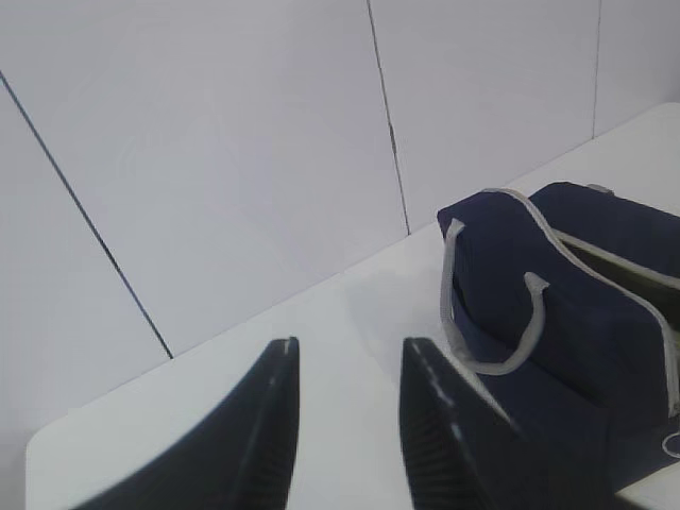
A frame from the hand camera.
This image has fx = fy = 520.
1. Fingertips: closer than 600 mm to the grey webbing handle? Answer in JSON.
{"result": true}
2. Tell me the sideways distance I'd have to cover to line up with the navy fabric at [633, 231]. Use mm. Answer in JSON. Count right as positive.
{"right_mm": 231}
3. Estimate the distance from the camera to the navy fabric at [633, 231]. Use mm. Answer in JSON.
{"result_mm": 422}
